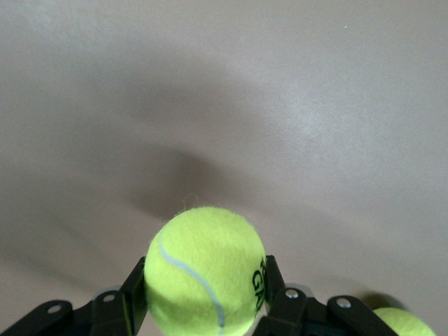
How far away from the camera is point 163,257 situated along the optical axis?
12.0cm

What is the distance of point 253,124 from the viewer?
0.787 feet

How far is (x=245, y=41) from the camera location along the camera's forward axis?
8.85 inches

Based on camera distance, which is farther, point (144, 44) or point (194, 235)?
point (144, 44)

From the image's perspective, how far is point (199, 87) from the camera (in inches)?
9.28

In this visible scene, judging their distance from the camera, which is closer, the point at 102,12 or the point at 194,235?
the point at 194,235

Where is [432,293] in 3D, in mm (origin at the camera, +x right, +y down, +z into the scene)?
(206, 123, 267)

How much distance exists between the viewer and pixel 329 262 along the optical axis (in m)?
0.266

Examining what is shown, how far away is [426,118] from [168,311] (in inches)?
9.85

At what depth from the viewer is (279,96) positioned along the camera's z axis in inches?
9.18

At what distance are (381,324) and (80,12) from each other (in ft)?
0.952

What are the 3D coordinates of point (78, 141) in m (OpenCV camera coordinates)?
(-0.139, -0.026, 0.254)

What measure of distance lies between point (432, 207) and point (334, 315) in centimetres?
21.2

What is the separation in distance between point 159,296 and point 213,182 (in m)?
0.144

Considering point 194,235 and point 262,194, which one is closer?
point 194,235

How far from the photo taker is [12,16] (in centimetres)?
23.1

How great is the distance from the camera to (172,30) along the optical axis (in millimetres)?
226
